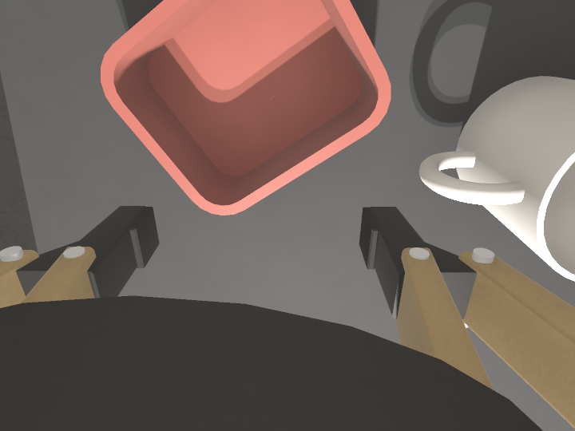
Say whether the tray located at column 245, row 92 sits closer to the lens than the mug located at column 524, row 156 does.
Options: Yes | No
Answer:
No
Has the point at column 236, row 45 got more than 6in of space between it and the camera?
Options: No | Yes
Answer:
Yes
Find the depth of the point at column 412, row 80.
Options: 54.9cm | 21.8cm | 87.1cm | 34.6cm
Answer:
21.8cm
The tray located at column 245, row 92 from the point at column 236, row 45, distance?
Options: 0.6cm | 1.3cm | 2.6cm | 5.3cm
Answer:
2.6cm
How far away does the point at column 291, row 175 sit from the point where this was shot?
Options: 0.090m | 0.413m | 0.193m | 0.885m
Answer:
0.193m
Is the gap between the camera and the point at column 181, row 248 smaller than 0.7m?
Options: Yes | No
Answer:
Yes
